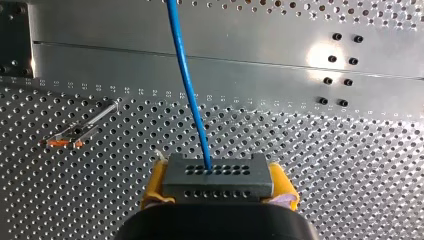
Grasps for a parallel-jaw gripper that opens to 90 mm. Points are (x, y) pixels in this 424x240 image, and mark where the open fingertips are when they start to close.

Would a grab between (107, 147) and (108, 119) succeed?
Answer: No

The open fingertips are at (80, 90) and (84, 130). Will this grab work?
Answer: No

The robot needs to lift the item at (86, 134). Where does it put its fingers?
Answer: [[75, 119], [79, 147]]

